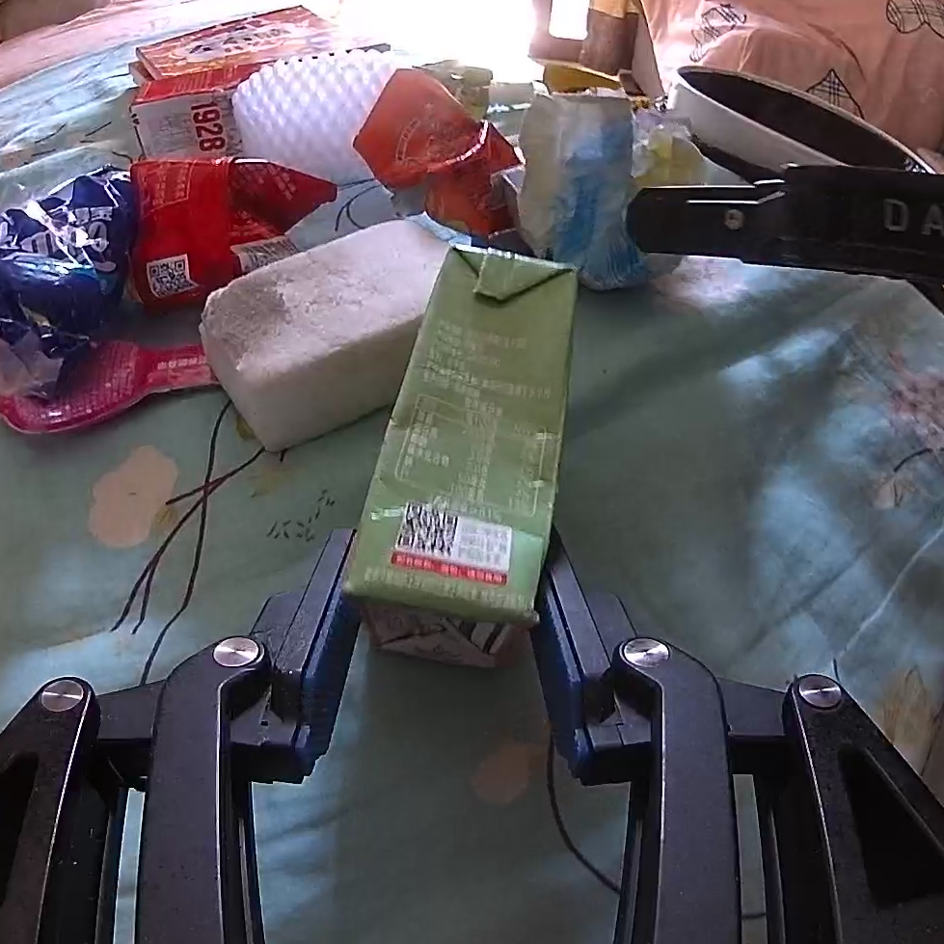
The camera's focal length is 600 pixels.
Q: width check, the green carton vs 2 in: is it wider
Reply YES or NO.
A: NO.
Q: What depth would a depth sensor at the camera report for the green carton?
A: 4.3 in.
